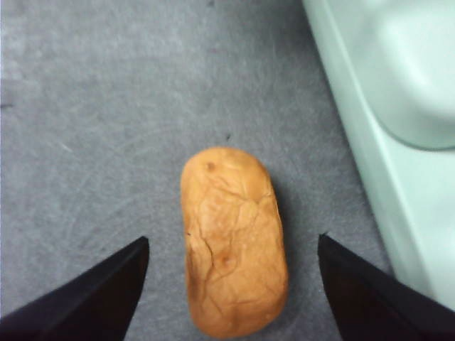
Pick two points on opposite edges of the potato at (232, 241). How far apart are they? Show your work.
Real span ≈ 4.5 cm
Endpoints: (185, 245), (282, 238)
Span in the image = √((282 − 185)² + (245 − 238)²) = 97 px
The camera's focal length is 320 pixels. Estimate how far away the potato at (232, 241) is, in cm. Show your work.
Depth = focal length × real span / span in the image = 320 × 4.5 / 97 = 14.8 cm
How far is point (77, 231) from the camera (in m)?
0.186
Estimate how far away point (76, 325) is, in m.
0.076
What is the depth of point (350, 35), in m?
0.163
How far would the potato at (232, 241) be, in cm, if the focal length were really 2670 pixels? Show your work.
Depth = focal length × real span / span in the image = 2670 × 4.5 / 97 = 123.9 cm
